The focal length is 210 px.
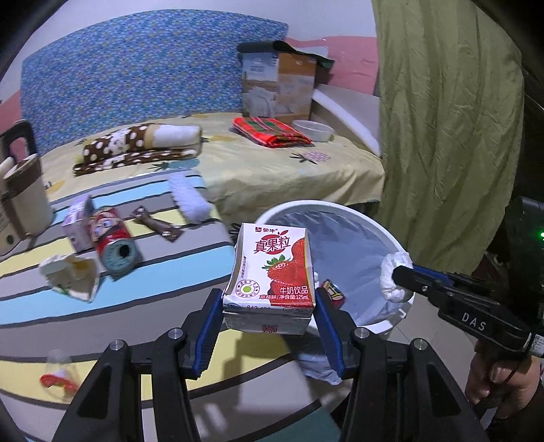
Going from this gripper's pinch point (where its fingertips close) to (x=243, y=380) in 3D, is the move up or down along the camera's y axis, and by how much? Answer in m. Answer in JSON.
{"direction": "down", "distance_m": 0.081}

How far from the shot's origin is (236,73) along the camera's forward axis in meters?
1.105

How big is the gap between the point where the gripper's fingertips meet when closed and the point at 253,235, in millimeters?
39

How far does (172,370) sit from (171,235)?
0.222 meters

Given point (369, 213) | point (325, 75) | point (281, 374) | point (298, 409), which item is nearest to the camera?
point (298, 409)

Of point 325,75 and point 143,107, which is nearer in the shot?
point 143,107

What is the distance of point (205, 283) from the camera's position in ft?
0.688

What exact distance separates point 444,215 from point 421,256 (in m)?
0.229

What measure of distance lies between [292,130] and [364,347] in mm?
1039

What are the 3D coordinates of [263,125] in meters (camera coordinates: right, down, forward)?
(-0.032, -0.545, 0.913)

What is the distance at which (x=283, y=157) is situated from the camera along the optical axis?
0.720 meters

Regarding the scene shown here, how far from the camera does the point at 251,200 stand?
60.2 centimetres

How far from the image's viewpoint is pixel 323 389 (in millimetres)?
534

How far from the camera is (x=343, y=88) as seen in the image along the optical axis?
3.093 ft

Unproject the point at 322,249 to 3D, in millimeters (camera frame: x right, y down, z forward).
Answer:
(99, 22, 390)

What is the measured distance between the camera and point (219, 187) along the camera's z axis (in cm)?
54.5

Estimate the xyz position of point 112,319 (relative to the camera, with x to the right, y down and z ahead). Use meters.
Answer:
(-0.158, 0.081, 0.154)

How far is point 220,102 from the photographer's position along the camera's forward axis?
1206 millimetres

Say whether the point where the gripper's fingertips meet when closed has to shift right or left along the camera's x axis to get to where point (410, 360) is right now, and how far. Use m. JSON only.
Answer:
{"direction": "right", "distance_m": 0.055}

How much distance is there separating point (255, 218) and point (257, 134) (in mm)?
414

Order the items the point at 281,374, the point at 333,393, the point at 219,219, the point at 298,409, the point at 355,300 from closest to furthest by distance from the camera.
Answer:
the point at 298,409
the point at 281,374
the point at 219,219
the point at 355,300
the point at 333,393

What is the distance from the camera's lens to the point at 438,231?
72.1 centimetres

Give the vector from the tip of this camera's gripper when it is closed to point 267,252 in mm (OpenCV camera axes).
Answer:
(-1, -26, 0)

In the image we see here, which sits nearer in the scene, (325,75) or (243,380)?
(243,380)

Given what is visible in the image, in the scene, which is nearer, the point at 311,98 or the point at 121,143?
the point at 121,143

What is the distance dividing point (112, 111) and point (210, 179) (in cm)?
107.0

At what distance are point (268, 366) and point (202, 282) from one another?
0.359 ft
